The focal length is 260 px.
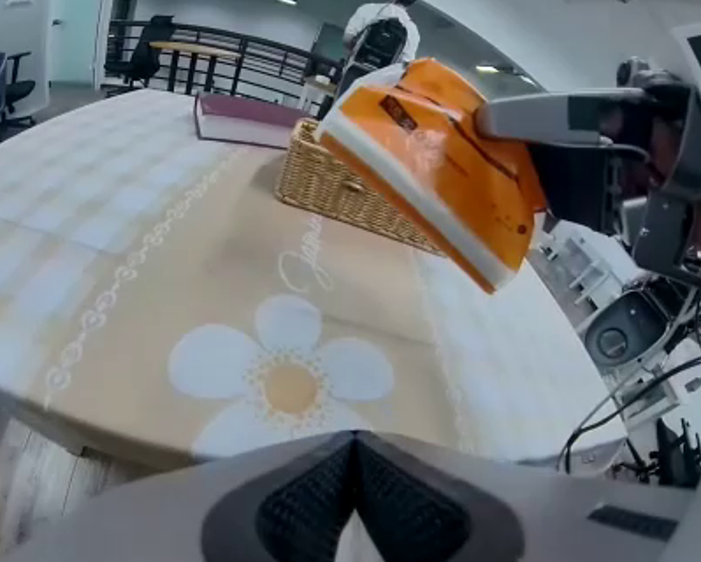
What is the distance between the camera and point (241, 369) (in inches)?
6.94

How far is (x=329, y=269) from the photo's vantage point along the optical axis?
0.979 feet

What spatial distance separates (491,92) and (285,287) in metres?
7.066

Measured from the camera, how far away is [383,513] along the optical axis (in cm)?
7.1

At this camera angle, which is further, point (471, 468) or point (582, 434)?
point (582, 434)

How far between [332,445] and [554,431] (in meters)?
0.327

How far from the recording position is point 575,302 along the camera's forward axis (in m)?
3.260

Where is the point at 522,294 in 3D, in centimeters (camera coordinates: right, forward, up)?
(36.4, 50.1, -2.3)

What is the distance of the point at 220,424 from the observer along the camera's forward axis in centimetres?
14.4

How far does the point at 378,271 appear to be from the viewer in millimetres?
335

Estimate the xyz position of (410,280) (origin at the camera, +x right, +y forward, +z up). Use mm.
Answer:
(80, 350, 2)

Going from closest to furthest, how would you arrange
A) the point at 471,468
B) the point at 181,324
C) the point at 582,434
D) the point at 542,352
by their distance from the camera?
the point at 471,468 → the point at 181,324 → the point at 582,434 → the point at 542,352

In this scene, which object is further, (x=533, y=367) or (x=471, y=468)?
(x=533, y=367)

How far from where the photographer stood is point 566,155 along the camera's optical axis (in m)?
0.139

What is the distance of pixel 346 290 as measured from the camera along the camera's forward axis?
0.932 feet

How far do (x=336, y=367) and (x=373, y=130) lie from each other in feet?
0.569

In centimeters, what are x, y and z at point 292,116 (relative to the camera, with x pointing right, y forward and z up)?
(-13.2, 55.5, 37.6)

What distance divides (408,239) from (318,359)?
0.274 m

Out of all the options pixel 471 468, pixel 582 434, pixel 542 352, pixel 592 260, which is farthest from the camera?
pixel 592 260

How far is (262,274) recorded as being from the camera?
252mm

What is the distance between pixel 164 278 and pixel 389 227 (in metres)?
0.306

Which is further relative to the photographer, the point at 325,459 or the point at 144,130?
the point at 144,130

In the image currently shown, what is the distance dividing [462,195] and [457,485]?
6.09 inches
